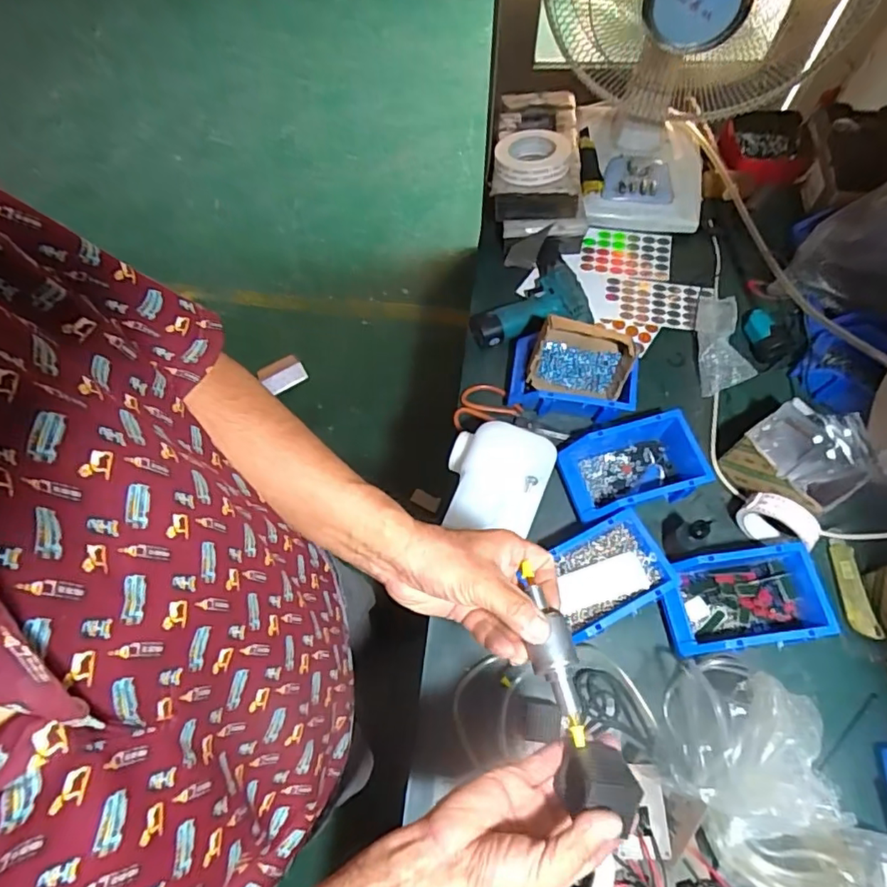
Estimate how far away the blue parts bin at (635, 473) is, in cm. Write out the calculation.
Endpoints: (564, 485), (700, 447)
Actual span ≈ 20.4 cm
Span in the image = √((700 - 564)² + (485 - 447)²) = 141 px
Focal length ≈ 560 px
Depth = focal length × actual span / span in the image = 560 × 20.4 / 141 = 81.0 cm
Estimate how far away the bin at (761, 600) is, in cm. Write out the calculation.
Endpoints: (661, 612), (823, 587)
Actual span ≈ 21.1 cm
Span in the image = √((823 - 661)² + (612 - 587)²) = 164 px
Depth = focal length × actual span / span in the image = 560 × 21.1 / 164 = 72.0 cm
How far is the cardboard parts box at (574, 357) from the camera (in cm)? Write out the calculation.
Endpoints: (532, 350), (630, 373)
Actual span ≈ 14.7 cm
Span in the image = √((630 - 532)² + (373 - 350)²) = 101 px
Depth = focal length × actual span / span in the image = 560 × 14.7 / 101 = 81.5 cm
